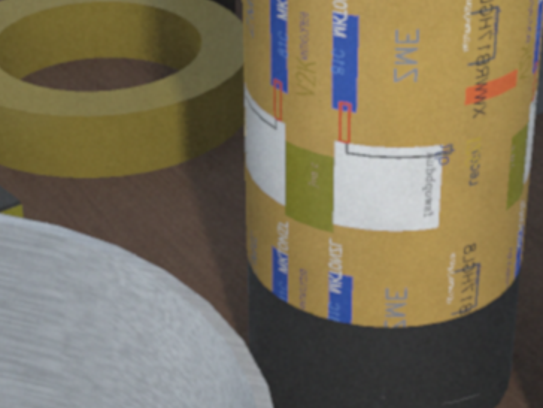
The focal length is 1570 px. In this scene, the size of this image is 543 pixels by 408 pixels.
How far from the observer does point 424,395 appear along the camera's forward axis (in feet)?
1.36

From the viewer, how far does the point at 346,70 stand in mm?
366

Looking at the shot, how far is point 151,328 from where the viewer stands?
33.2 centimetres

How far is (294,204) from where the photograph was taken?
39.4 centimetres

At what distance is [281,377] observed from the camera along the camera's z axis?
427mm

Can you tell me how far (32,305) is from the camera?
0.35 m

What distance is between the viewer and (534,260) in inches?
19.67

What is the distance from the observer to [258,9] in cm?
37.9
